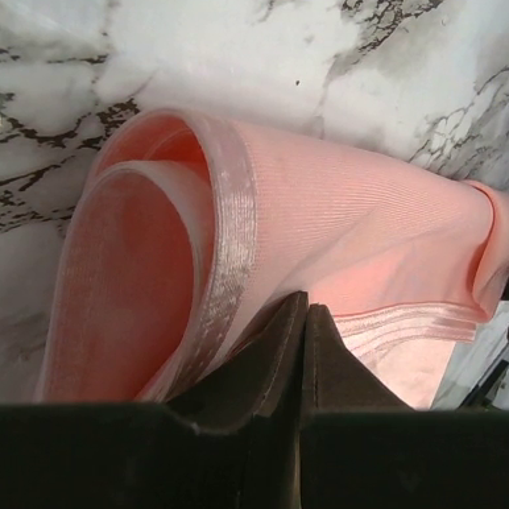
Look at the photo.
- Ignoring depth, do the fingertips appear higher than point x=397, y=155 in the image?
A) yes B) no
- B)
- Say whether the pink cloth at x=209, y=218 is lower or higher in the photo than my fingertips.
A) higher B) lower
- A)
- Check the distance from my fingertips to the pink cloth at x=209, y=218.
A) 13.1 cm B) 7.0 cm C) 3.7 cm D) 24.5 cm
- B)
